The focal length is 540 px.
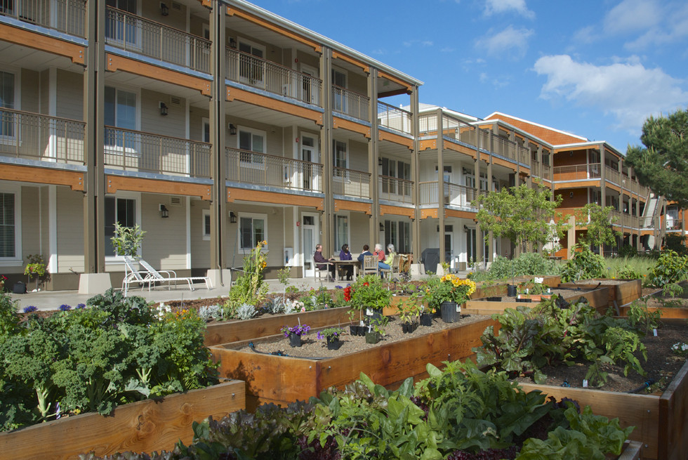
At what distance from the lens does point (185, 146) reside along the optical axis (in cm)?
1689

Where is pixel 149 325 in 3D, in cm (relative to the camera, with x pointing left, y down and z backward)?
(139, 68, -385)

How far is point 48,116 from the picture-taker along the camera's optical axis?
12.8 m

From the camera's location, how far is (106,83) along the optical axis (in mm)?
15438

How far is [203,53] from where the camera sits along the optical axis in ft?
57.6

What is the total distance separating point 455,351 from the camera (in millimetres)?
6094

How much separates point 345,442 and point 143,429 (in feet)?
4.38

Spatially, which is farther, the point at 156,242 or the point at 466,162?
the point at 466,162

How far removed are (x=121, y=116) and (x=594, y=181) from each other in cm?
3486

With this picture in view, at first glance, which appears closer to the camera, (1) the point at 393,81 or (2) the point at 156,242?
(2) the point at 156,242

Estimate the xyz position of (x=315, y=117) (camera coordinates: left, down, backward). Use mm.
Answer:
(1043, -4120, -19750)

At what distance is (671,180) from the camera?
30.7 meters

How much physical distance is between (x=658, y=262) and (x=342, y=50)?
14050 millimetres

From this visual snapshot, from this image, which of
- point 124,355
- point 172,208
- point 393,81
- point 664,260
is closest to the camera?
point 124,355

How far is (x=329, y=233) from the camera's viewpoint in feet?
64.8

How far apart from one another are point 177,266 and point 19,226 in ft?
14.9

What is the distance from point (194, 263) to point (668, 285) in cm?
1348

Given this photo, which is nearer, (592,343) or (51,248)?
(592,343)

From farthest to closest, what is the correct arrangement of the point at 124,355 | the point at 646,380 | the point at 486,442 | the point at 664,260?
1. the point at 664,260
2. the point at 646,380
3. the point at 124,355
4. the point at 486,442

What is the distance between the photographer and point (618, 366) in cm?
445

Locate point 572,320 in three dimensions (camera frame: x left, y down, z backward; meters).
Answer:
(-2.01, 0.80, -4.73)

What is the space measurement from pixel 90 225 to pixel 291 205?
7122mm

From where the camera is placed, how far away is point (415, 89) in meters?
25.3
